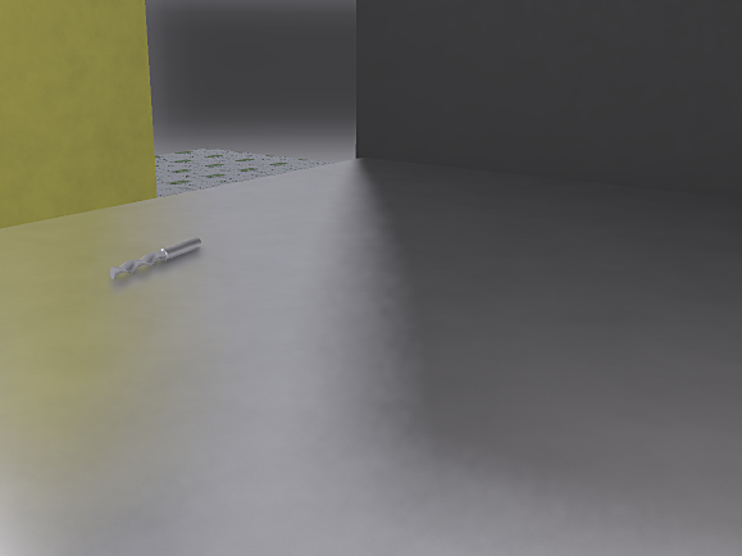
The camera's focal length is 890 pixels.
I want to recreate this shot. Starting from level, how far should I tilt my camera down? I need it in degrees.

about 16 deg

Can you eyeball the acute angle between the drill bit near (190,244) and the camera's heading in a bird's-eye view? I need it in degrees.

about 24 deg

